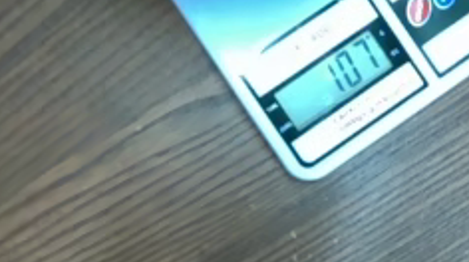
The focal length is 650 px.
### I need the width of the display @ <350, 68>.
Approx. 21 mm

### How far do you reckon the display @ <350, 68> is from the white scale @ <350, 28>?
Approx. 18 mm

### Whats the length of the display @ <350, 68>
Approx. 52 mm

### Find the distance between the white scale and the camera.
Approx. 290 mm

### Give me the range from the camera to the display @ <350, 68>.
Approx. 290 mm

